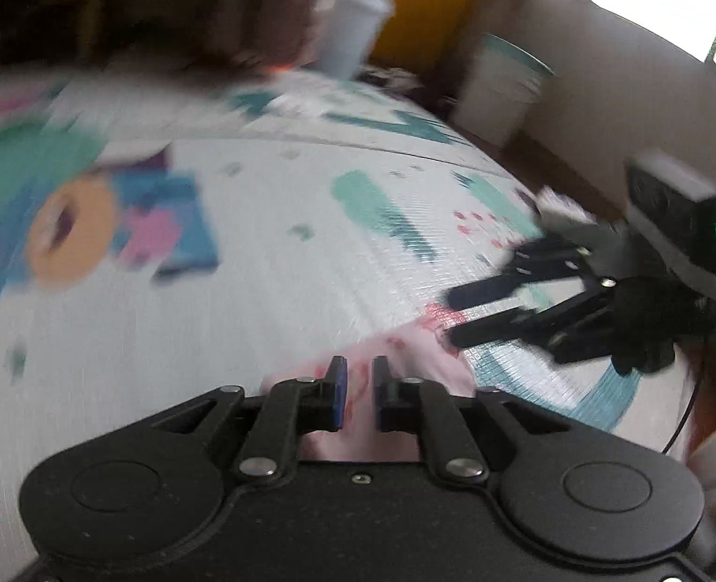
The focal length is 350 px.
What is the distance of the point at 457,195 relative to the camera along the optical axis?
595 mm

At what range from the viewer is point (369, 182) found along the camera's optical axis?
501 mm

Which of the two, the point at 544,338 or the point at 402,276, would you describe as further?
the point at 402,276

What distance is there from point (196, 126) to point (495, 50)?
4.058 ft

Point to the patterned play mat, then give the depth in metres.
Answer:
[266, 273], 0.297 metres

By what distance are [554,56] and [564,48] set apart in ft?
0.245

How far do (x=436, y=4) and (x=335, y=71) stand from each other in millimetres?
795

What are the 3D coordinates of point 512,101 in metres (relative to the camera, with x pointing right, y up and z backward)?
(0.640, 0.780, -1.180)

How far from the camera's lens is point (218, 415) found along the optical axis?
0.079 m

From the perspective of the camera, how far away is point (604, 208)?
3.928ft

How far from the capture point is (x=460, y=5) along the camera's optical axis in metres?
1.300

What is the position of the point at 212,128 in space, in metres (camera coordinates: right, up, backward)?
(-0.232, 0.256, -0.474)

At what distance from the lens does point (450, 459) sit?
0.061 meters

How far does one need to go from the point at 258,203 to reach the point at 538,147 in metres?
1.556

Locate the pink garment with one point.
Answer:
(421, 356)

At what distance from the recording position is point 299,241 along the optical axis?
345mm

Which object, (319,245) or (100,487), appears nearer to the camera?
(100,487)

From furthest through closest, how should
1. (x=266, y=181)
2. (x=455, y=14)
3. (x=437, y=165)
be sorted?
(x=455, y=14) → (x=437, y=165) → (x=266, y=181)

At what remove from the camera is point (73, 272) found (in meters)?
0.216
